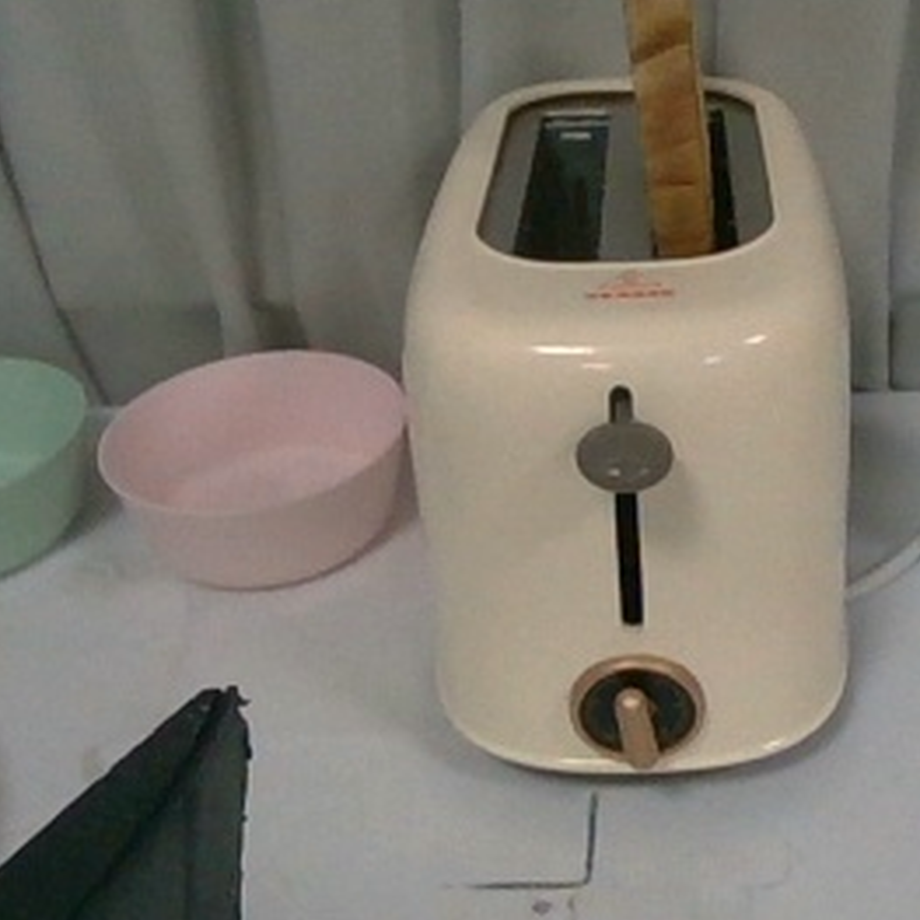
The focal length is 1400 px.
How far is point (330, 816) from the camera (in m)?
0.429
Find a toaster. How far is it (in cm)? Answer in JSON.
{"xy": [624, 411], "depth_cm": 36.1}
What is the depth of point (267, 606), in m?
0.519
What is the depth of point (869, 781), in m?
0.437
